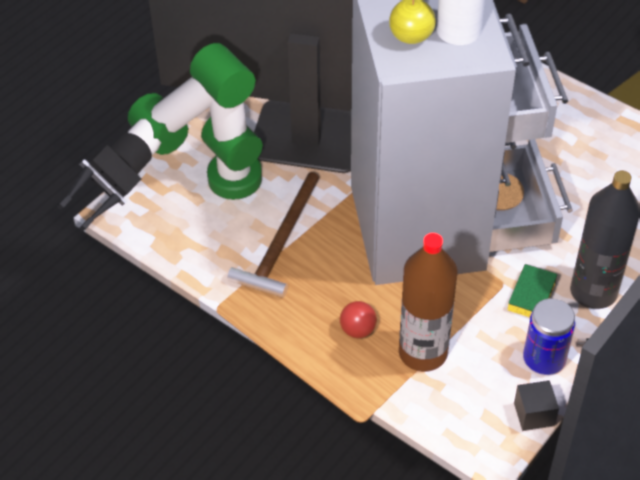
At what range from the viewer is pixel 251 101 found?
8.900ft

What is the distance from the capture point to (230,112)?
238.2 centimetres

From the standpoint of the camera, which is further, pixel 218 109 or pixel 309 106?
pixel 309 106

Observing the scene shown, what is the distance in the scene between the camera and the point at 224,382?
3.251 metres

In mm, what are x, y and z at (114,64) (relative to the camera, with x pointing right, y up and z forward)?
(-626, 534, 3978)

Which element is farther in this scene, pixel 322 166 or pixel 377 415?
pixel 322 166

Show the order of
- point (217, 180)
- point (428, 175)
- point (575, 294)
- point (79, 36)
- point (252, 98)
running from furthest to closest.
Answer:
point (79, 36) > point (252, 98) > point (217, 180) > point (575, 294) > point (428, 175)

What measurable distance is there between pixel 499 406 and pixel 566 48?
201.4 cm

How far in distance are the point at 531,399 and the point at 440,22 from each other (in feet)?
2.109

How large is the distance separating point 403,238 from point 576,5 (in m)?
2.068

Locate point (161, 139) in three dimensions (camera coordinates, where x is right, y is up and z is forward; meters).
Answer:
(-0.299, 0.190, 2.466)

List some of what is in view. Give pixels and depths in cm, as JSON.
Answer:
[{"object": "sponge", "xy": [531, 289], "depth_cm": 236.5}, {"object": "hammer", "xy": [276, 246], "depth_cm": 243.3}]

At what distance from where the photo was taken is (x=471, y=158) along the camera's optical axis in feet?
7.129

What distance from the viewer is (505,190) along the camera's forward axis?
8.248 ft

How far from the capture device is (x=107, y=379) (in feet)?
10.697

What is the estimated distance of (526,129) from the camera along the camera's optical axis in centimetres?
218.2

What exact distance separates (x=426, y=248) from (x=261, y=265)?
43.6cm

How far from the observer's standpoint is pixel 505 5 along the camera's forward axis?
4.129 metres
